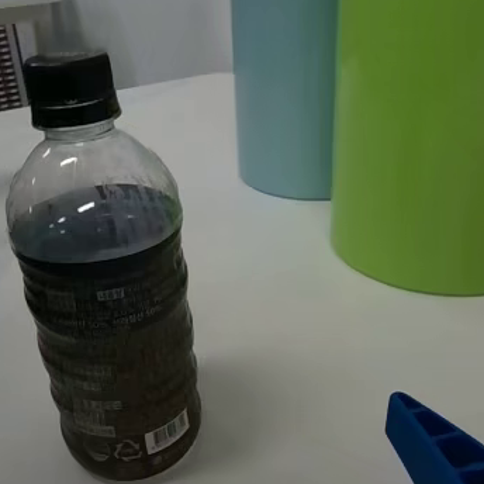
What would you say the width of the PET bottle at (x=111, y=324) is?
1: 6.4 cm 2: 13.2 cm
-> 1
Which has more distance from the camera: the lime green bin at (x=427, y=94) or the light blue bin at (x=283, y=54)?
1: the light blue bin 2: the lime green bin
-> 1
Please tell me the depth of the PET bottle at (x=111, y=324) as seen from the camera.
1: 13.1 cm 2: 20.7 cm
-> 2
